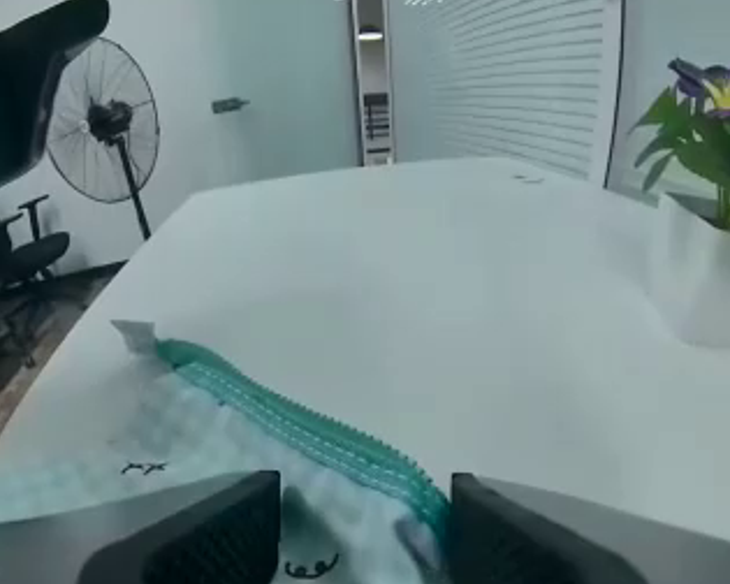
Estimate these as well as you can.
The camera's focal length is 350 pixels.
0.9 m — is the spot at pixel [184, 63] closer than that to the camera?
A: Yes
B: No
B
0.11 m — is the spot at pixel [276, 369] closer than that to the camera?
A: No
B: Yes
A
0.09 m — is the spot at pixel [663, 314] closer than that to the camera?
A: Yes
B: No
B
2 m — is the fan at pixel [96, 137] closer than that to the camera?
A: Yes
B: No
A
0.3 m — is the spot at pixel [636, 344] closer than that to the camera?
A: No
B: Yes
B
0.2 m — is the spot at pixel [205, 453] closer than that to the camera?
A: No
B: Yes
B
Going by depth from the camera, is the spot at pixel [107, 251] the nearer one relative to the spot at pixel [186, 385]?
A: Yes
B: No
B
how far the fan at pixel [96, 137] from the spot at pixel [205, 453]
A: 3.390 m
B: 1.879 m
B
